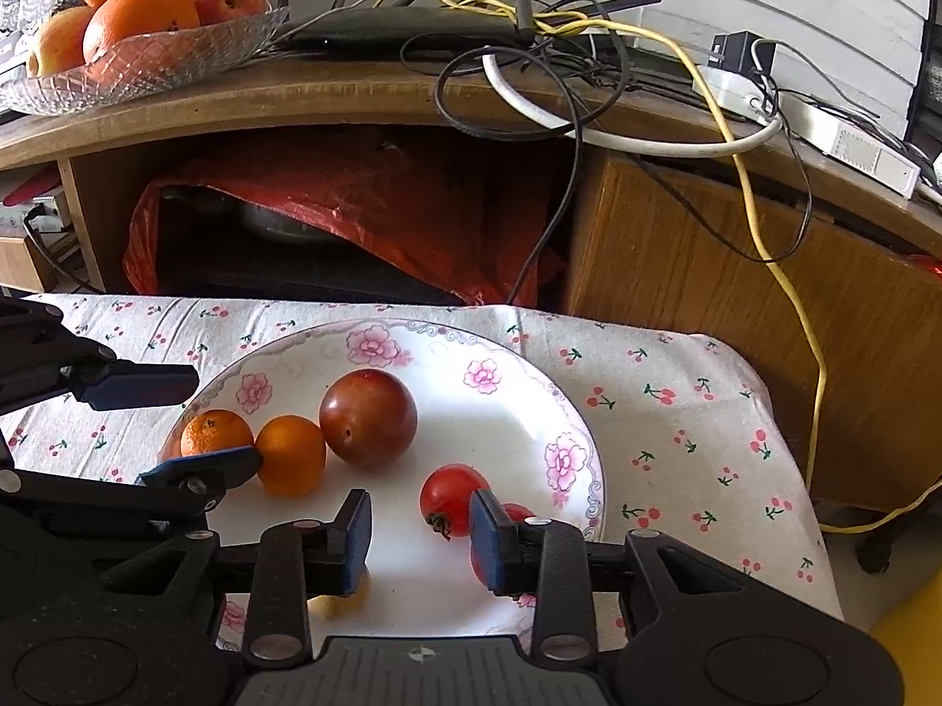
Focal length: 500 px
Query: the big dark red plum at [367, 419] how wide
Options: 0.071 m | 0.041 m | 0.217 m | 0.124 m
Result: 0.041 m
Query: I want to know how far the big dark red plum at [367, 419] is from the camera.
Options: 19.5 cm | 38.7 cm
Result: 19.5 cm
